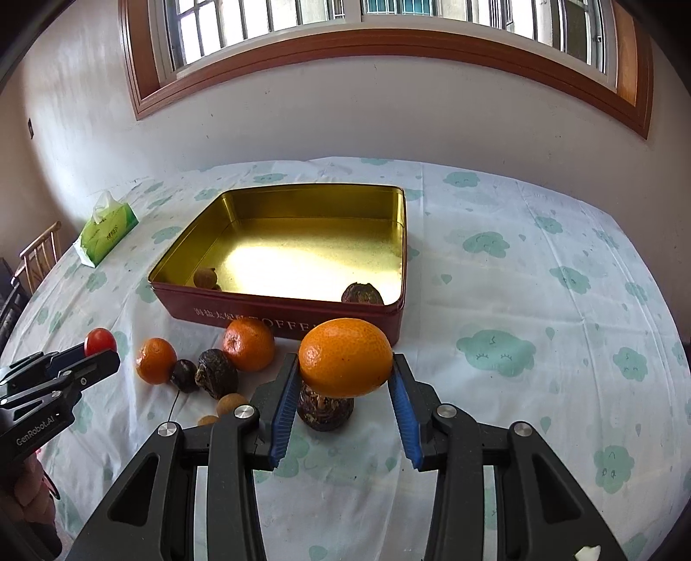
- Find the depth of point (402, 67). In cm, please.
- around 39.3 centimetres
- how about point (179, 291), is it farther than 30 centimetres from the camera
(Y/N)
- N
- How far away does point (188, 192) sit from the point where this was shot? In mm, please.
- around 461 millimetres
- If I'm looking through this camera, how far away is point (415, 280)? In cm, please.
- around 24.8 centimetres
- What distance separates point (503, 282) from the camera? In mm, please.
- around 238 millimetres
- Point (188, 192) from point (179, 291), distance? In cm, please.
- around 38.8 centimetres
